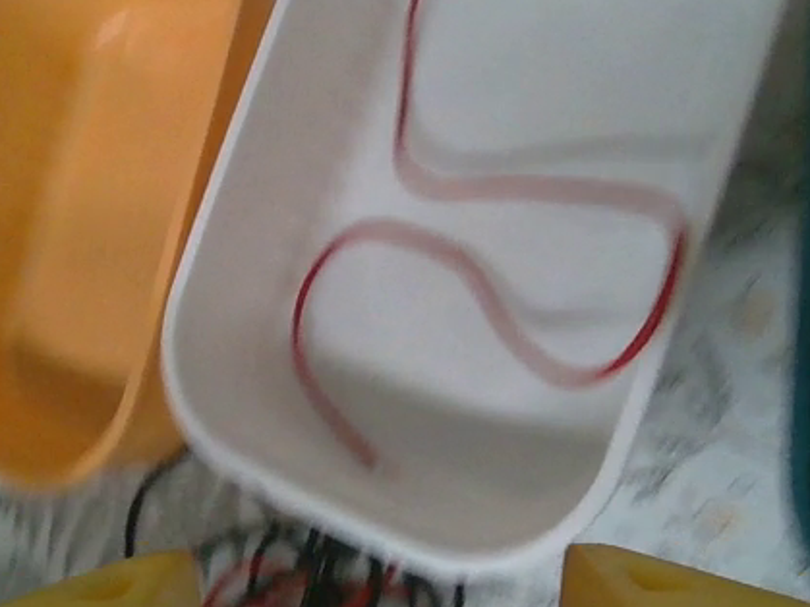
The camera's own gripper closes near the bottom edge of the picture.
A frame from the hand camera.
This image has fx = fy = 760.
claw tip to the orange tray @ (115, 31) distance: 14.6 inches.
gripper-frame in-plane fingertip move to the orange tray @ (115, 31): 5.2 inches left, then 1.2 inches up.
